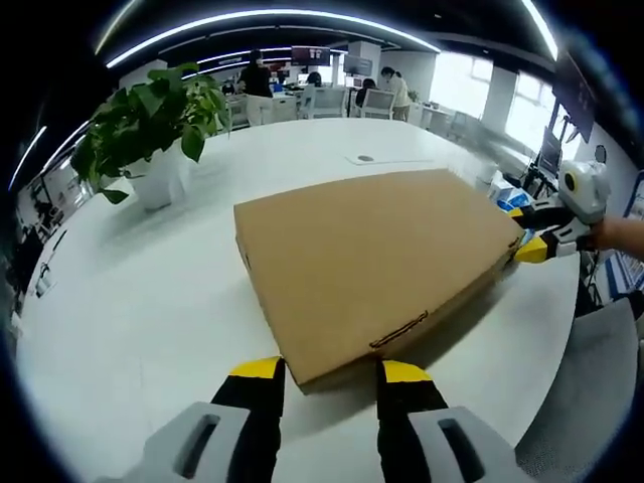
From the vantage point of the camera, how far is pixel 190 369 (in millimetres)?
154

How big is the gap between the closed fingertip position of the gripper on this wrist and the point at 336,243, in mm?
65

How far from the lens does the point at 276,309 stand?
10.8 cm

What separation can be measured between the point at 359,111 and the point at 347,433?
3202mm

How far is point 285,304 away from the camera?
0.110m

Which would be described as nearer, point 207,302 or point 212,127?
point 207,302

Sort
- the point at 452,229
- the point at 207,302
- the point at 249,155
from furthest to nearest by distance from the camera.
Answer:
the point at 249,155 > the point at 207,302 > the point at 452,229

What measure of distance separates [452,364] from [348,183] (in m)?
0.210

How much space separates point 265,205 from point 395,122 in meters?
1.169

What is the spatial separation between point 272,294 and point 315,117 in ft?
8.748

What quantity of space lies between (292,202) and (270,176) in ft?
0.928

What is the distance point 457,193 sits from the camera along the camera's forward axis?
0.214 m

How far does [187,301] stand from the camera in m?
0.204

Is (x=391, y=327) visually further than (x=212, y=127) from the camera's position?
No

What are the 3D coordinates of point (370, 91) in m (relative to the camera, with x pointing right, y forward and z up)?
(0.518, 2.107, 2.272)

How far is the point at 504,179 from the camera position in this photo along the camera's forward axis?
59.7cm

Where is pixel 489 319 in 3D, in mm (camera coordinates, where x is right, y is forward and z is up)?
(197, 204, -72)

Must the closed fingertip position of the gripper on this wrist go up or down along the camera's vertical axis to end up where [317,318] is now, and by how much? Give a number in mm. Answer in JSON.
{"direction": "up", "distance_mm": 22}

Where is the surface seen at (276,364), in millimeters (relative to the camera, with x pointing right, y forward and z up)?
(-28, 95, -51)

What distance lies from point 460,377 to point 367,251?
164 mm

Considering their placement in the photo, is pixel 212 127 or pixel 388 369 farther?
pixel 212 127

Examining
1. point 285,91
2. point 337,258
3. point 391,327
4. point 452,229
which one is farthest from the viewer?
point 285,91

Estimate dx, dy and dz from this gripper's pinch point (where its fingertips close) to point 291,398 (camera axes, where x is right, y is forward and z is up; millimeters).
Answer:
(-32, 26, -66)

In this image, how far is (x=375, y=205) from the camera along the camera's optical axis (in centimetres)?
17.4

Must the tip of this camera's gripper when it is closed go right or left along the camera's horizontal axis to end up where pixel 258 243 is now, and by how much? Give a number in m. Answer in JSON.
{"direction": "left", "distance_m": 0.048}

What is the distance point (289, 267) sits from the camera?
126 mm

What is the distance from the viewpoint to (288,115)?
2.308 meters
